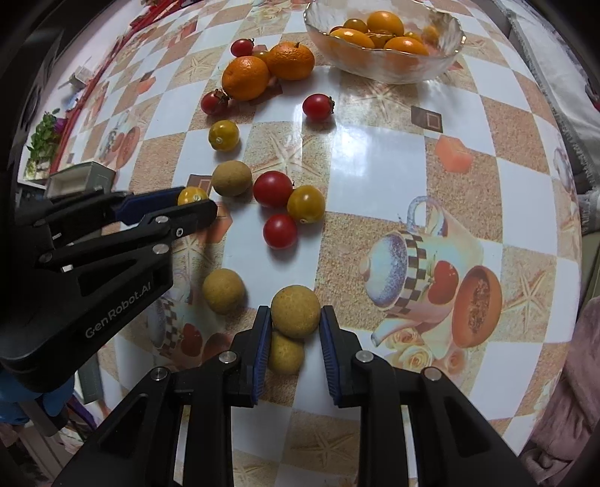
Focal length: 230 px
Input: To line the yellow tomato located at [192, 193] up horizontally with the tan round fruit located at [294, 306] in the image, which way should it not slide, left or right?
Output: left
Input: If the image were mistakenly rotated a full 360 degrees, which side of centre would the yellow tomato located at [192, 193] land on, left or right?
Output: left
